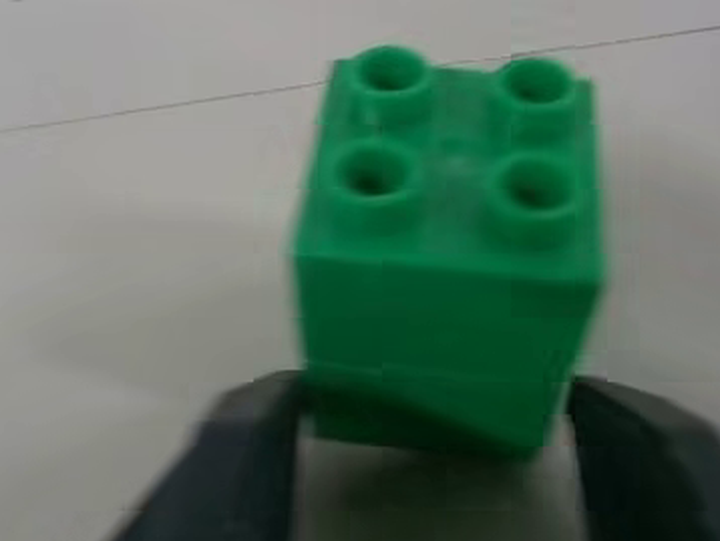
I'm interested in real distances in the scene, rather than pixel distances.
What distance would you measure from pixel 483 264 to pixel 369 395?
0.03 metres

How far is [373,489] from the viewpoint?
3.72 inches

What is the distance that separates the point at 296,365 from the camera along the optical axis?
0.342ft

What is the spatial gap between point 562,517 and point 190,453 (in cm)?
4.5

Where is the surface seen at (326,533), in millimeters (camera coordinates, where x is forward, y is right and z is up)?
(93, -4, -32)

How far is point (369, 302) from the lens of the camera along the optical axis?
0.09 m

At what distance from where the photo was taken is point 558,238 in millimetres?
80

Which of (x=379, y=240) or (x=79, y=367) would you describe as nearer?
(x=379, y=240)

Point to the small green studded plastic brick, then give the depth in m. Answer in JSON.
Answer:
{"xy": [447, 250], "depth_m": 0.081}

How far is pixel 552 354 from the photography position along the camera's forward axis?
0.289ft

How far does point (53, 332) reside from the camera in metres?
0.12

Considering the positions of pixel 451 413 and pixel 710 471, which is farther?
pixel 451 413

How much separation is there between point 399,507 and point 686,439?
0.04 metres

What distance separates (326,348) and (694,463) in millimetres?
42

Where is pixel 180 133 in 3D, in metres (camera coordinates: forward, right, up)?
(0.146, -0.032, 0.024)

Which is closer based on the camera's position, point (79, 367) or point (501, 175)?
point (501, 175)

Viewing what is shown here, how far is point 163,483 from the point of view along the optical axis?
0.07 meters

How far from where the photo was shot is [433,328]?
87mm
